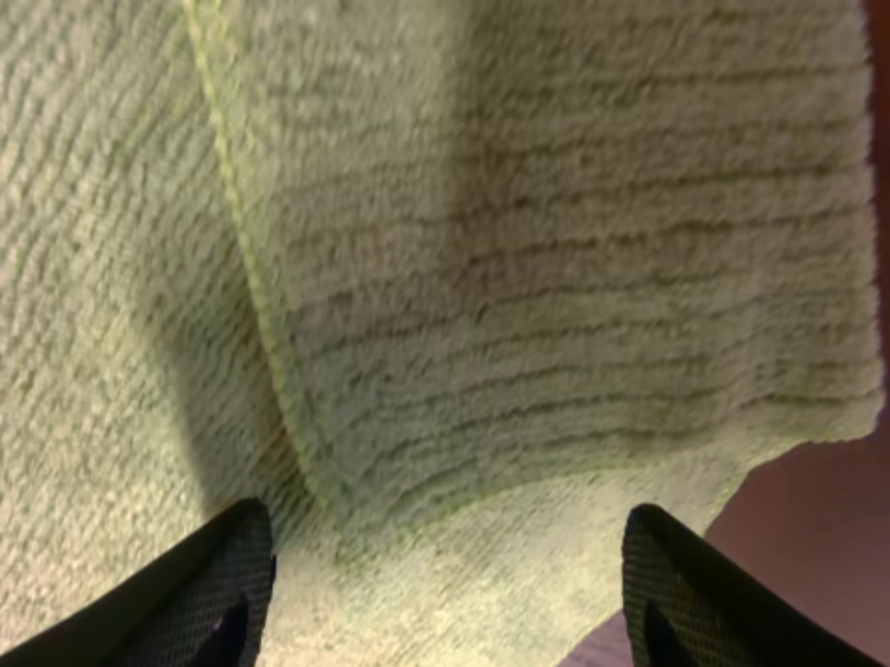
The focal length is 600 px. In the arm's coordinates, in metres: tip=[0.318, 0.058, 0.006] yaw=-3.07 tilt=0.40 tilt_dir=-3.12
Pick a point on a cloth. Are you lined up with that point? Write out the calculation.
Cloth: pixel (397, 265)
Spot straight below the gripper: (419, 511)
Gap right in the picture: about -0.003 m
Gap up in the picture: about 0.044 m
Picture right, in the arm's axes = (cos(yaw), sin(yaw)) = (cos(-3.07), sin(-3.07)) = (-0.997, -0.072)
Picture up, in the arm's axes = (-sin(yaw), cos(yaw)) = (0.072, -0.997)
Move = gap right * picture right + gap up * picture up = -0.003 * (-0.997, -0.072) + 0.044 * (0.072, -0.997) = (0.006, -0.044) m
Goal = tip + move = (0.318, 0.058) + (0.006, -0.044) = (0.324, 0.014) m
Distance to move = sqrt(0.006^2 + (-0.044)^2) = 0.044 m
Lined up (within 0.02 m)? 0.044 >= 0.02, so no
